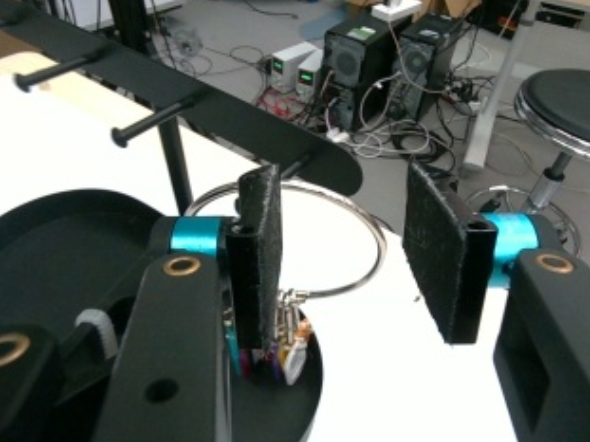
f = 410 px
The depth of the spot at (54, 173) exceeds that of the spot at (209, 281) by fourteen inches.
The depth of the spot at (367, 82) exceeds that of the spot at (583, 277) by fifty-six inches.
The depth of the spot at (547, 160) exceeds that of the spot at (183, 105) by fifty-three inches.
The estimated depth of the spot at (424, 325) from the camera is thirteen inches.
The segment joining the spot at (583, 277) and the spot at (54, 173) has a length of eighteen inches.
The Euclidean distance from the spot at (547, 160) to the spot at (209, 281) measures seventy-one inches.
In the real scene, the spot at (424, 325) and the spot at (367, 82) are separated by fifty-two inches, point to point.
